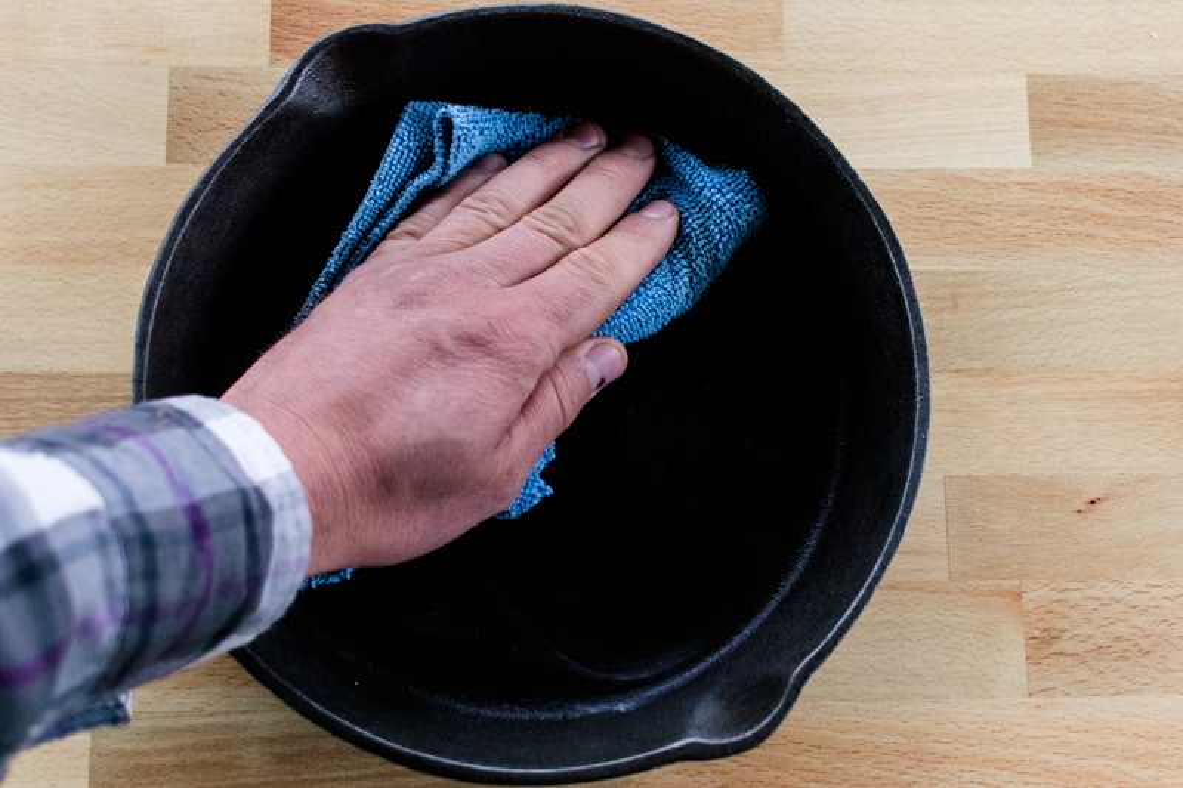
| farther object (the blue microfiber cloth | the shirt cuff) | blue microfiber cloth |
